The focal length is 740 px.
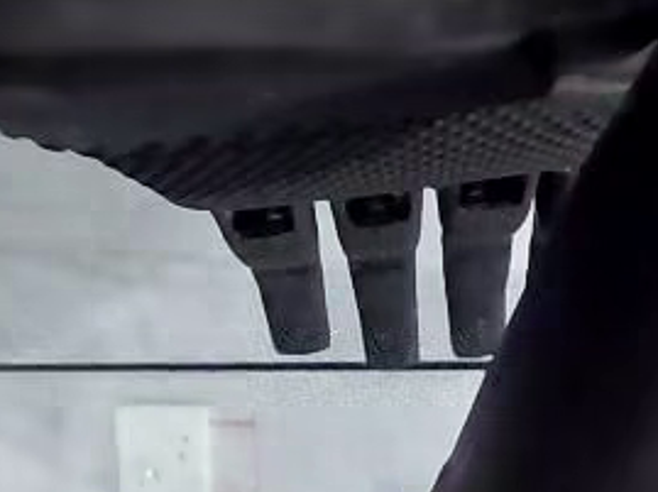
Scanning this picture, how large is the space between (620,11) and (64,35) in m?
0.039

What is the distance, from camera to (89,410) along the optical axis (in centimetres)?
61.4

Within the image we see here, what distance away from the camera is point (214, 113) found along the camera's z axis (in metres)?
0.070

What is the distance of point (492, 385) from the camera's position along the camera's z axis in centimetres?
6.2

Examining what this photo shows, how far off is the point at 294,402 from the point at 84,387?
0.196 m

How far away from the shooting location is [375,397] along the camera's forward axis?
486 millimetres

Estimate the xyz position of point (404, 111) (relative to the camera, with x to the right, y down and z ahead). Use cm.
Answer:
(0.7, -1.2, 7.2)

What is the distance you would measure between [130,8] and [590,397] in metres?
0.042

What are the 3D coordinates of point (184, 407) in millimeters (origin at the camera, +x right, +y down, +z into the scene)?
(-109, 123, 569)

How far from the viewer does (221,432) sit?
1.805ft

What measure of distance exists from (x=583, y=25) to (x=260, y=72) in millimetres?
25

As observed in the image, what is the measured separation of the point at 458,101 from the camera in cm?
6.8

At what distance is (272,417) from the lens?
52.8 centimetres

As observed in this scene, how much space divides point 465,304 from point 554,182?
0.048 meters

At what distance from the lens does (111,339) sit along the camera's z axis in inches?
24.03

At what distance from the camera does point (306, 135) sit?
8.7 centimetres

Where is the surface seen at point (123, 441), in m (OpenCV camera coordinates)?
(-0.161, 0.155, 0.596)
